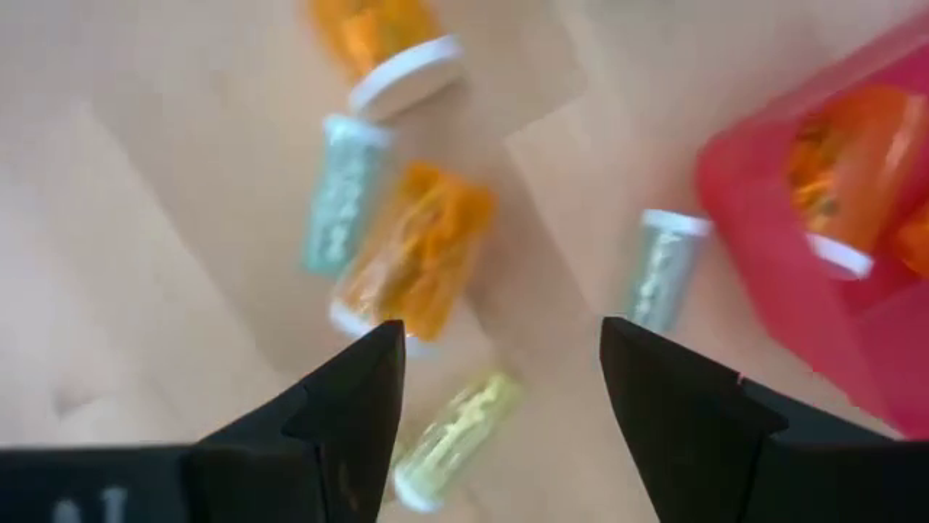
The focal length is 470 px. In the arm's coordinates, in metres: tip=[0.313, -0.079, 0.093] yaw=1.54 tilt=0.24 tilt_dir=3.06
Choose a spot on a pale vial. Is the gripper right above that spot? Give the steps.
Pale vial: pixel (656, 269)
Going straight down, the gripper lands at: (486, 273)
Gap right in the image ≈ 0.072 m
Gap up in the image ≈ 0.004 m
Image right, in the arm's axes = (cos(yaw), sin(yaw)) = (cos(1.54), sin(1.54)) = (0.031, 1.000)
Image up, in the arm's axes = (-sin(yaw), cos(yaw)) = (-1.000, 0.031)
Move = gap right · image right + gap up · image up = 0.072 · (0.031, 1.000) + 0.004 · (-1.000, 0.031) = (-0.002, 0.072) m
Target = tip + move = (0.313, -0.079) + (-0.002, 0.072) = (0.311, -0.007) m
Distance to move = √((-0.002)² + 0.072²) = 0.072 m
Lined up (within 0.02 m)? 0.072 ≥ 0.02, so no
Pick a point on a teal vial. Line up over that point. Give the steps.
Teal vial: pixel (337, 189)
Going straight down, the gripper lands at: (486, 273)
Gap right in the image ≈ -0.060 m
Gap up in the image ≈ 0.038 m
Image right, in the arm's axes = (cos(yaw), sin(yaw)) = (cos(1.54), sin(1.54)) = (0.031, 1.000)
Image up, in the arm's axes = (-sin(yaw), cos(yaw)) = (-1.000, 0.031)
Move = gap right · image right + gap up · image up = -0.060 · (0.031, 1.000) + 0.038 · (-1.000, 0.031) = (-0.040, -0.059) m
Target = tip + move = (0.313, -0.079) + (-0.040, -0.059) = (0.273, -0.138) m
Distance to move = √((-0.040)² + (-0.059)²) = 0.071 m
Lined up before moving (within 0.02 m)? 0.071 ≥ 0.02, so no
